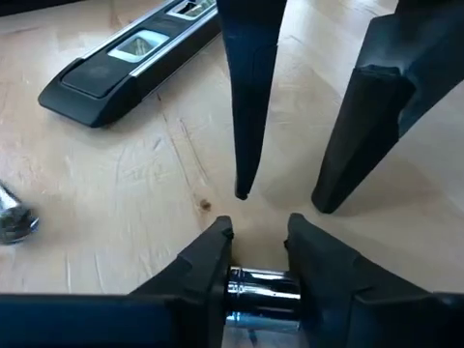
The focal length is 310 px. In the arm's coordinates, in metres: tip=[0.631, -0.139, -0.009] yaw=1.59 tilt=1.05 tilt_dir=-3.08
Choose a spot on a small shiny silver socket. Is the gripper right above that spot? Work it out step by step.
Small shiny silver socket: pixel (260, 288)
Spot straight below the gripper: (263, 235)
Gap right in the picture ≈ -0.001 m
Gap up in the picture ≈ -0.025 m
Picture right, in the arm's axes = (cos(yaw), sin(yaw)) = (cos(1.59), sin(1.59)) = (-0.019, 1.000)
Picture up, in the arm's axes = (-sin(yaw), cos(yaw)) = (-1.000, -0.019)
Move = gap right × picture right + gap up × picture up = -0.001 × (-0.019, 1.000) + (-0.025) × (-1.000, -0.019) = (0.025, -0.001) m
Target = tip + move = (0.631, -0.139) + (0.025, -0.001) = (0.656, -0.140) m
Distance to move = √(0.025² + (-0.001)²) = 0.025 m
Lined up (within 0.02 m)? 0.025 ≥ 0.02, so no
